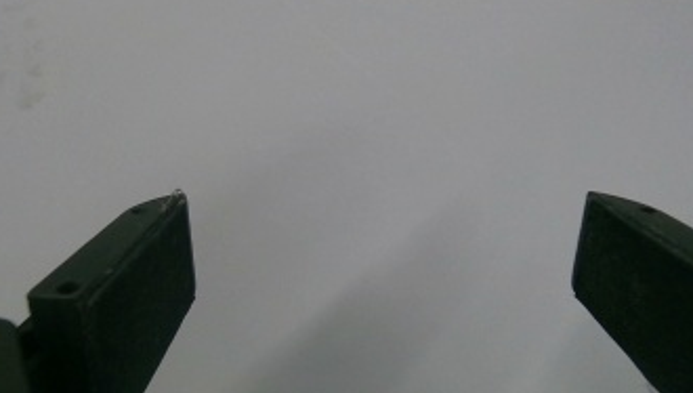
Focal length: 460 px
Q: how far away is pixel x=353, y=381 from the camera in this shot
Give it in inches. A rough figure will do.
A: Approx. 5 inches.
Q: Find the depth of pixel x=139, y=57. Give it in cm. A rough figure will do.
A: Approx. 23 centimetres.
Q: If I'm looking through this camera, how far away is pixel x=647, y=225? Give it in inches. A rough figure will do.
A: Approx. 3 inches.
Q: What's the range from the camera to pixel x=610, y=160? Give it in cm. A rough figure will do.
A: Approx. 18 centimetres.
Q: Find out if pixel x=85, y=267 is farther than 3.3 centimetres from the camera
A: Yes.
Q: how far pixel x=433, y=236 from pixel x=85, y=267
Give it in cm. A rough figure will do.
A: Approx. 12 centimetres.
